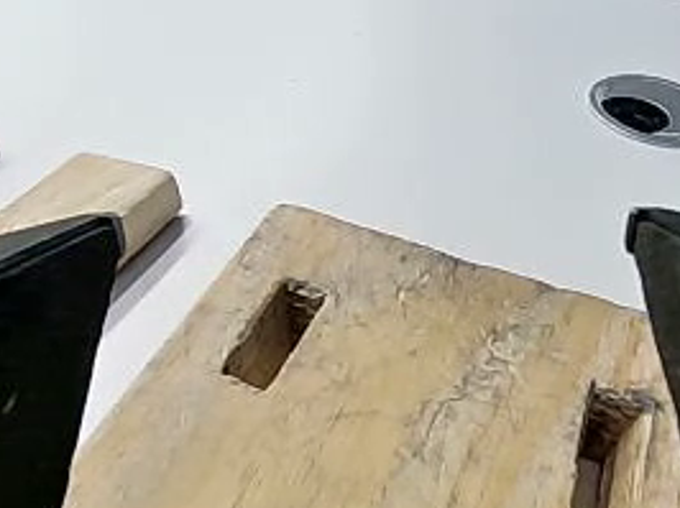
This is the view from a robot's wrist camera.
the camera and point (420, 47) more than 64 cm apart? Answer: Nope.
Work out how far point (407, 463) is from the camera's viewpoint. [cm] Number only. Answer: 18.3
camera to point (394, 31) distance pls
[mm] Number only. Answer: 390
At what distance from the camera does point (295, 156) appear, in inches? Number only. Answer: 12.2
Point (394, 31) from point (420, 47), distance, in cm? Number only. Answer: 1.9
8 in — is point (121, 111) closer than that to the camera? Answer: Nope.
